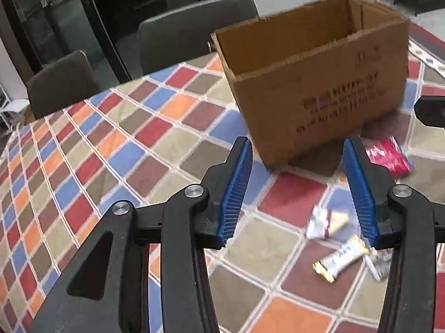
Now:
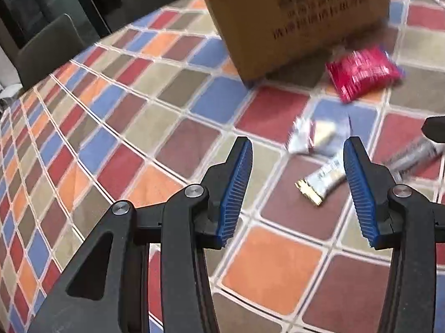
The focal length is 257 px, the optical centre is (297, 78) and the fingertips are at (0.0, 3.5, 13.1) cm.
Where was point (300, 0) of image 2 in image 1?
[323, 99]
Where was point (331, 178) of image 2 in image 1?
[343, 261]
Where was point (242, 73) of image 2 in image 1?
[263, 155]
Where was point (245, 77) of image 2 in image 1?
[266, 160]
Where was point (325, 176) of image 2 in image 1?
[338, 259]
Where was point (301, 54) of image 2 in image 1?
[319, 142]
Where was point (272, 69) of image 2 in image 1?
[292, 156]
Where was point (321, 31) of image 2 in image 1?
[339, 121]
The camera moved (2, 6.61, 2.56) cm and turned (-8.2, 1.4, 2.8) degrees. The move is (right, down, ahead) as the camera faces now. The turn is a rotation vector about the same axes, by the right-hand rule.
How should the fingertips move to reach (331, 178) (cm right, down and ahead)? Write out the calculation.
Same point in image 1: (343, 261)
Lens distortion: too large to triangulate
Depth ≈ 20.6 cm
Right of the camera ≈ 2.8 cm
Down from the camera ≈ 8.5 cm
From the fingertips = (right, down, depth) − fingertips = (2.8, 8.5, 20.6) − (0.0, 3.5, 13.1) = (2.8, 5.0, 7.5) cm
If I closed now, would that point be between the fingertips? no
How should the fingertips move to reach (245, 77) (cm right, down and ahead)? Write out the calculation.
Same point in image 1: (266, 160)
Lens distortion: too large to triangulate
Depth ≈ 29.6 cm
Right of the camera = (x − centre x) × depth ÷ focal length = (245 − 297) × 29.6 ÷ 257 = -6.0 cm
Down from the camera = (y − centre y) × depth ÷ focal length = (77 − 78) × 29.6 ÷ 257 = -0.1 cm
From the fingertips = (right, down, depth) − fingertips = (-6.0, -0.1, 29.6) − (0.0, 3.5, 13.1) = (-6.0, -3.6, 16.5) cm
If I closed now, would that point be between the fingertips? no
